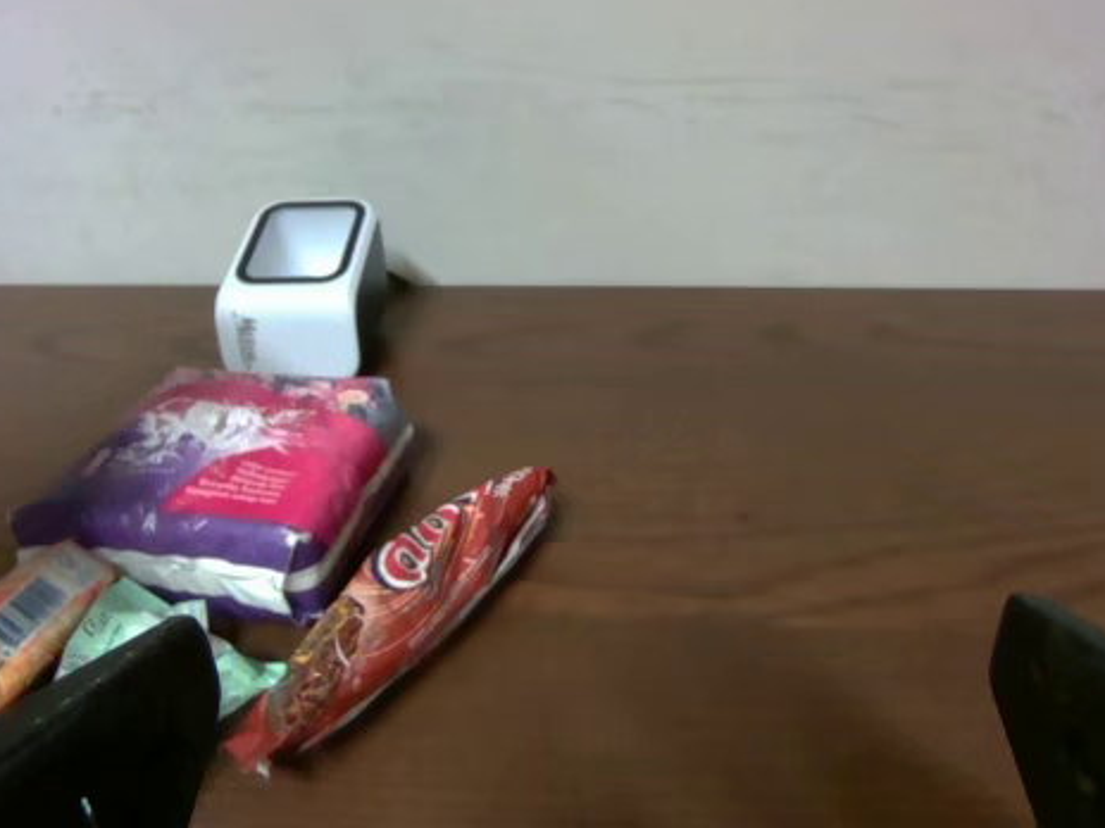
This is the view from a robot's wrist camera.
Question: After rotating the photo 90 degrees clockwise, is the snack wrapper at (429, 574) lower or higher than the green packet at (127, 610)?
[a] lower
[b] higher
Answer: a

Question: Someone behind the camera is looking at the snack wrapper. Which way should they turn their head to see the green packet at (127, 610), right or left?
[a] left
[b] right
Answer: a

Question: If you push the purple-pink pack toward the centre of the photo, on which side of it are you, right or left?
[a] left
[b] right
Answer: a

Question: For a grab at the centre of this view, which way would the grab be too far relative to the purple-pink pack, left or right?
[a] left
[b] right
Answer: b

